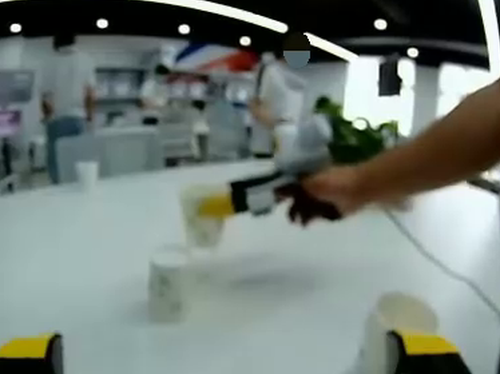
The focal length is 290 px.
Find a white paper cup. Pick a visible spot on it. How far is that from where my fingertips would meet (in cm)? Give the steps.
Where the fingertips would meet: pixel (211, 324), depth ~ 12.4 cm
White paper cup: pixel (169, 286), depth ~ 33.5 cm
Ahead = object depth - fingertip depth = 33.5 - 12.4 = 21.1 cm
Right of the fingertips ~ -5.6 cm
Down from the fingertips ~ 3.6 cm
Total distance = sqrt(ahead**2 + right**2 + down**2) = sqrt(21.1**2 + (-5.6)**2 + 3.6**2) = 22.1 cm
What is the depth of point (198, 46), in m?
5.14
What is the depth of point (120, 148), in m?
1.08
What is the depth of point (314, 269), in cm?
48.5
